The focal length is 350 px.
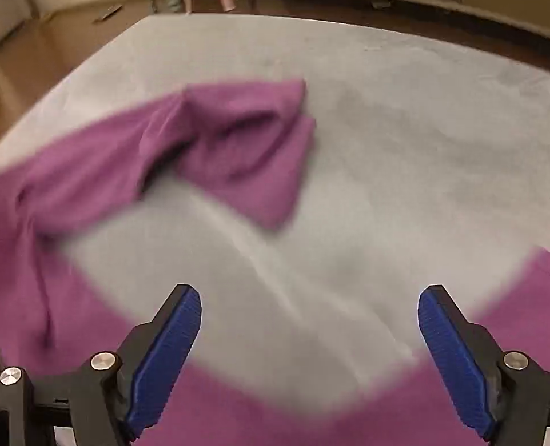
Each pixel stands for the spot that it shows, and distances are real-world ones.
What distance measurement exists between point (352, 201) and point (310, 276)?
0.089 m

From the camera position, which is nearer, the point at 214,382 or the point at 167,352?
the point at 167,352

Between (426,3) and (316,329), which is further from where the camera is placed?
(426,3)

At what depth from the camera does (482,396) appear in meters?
0.063

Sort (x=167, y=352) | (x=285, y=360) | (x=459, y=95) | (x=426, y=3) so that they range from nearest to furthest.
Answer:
(x=167, y=352) < (x=285, y=360) < (x=459, y=95) < (x=426, y=3)

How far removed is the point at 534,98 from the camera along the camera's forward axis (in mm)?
355

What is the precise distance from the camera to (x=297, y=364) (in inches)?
9.81

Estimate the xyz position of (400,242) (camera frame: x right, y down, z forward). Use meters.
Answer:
(0.109, 0.019, 0.293)

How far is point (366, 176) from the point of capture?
1.132 ft

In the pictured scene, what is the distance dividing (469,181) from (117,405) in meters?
0.347

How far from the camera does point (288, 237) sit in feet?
1.035

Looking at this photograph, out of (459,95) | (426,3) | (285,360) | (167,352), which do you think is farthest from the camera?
(426,3)

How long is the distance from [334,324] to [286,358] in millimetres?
45

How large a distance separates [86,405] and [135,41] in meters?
0.857

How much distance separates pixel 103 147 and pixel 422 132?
0.416 metres

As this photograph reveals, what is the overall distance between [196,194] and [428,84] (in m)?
0.325

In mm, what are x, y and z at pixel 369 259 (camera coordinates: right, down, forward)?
(79, 32, 289)

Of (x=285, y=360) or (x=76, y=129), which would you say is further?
(x=76, y=129)

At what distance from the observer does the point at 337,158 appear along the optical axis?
367 mm

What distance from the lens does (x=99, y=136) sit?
468 millimetres

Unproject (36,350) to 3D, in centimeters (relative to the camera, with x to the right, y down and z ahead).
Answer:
(-24.3, 13.3, 27.9)

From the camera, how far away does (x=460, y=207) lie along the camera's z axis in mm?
300

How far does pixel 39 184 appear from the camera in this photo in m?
0.417
